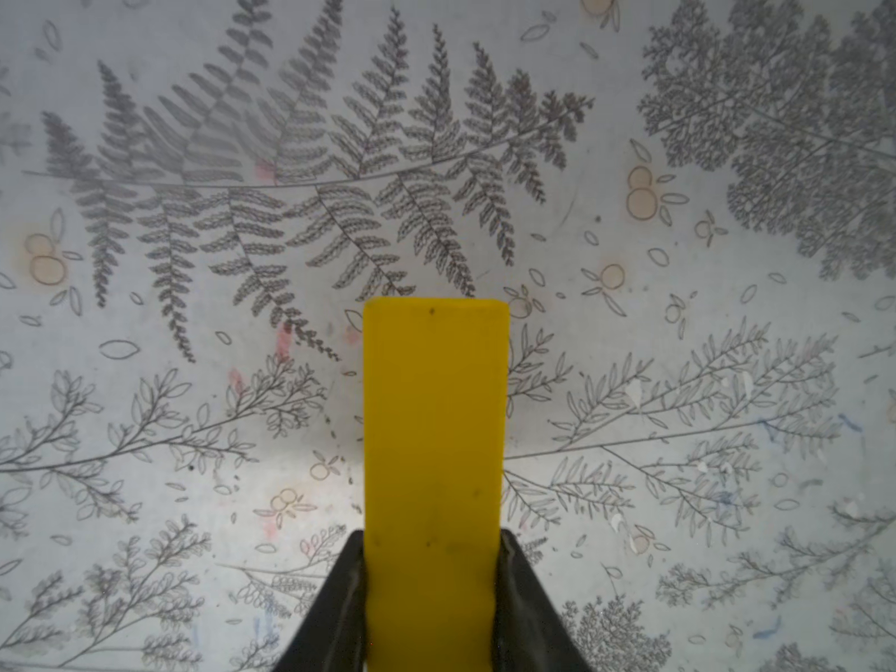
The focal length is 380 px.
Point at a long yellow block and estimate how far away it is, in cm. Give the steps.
Position in the image: (433, 341)
Edges: (365, 484), (500, 484)
Span in pixels = 500 - 365 = 135 px
Real span ≈ 2.8 cm
Distance from the camera = focal length * real span / span in pixels = 380 * 2.8 / 135 = 7.9 cm
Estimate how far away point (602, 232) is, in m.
0.126
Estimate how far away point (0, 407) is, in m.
0.109
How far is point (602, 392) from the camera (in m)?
0.134
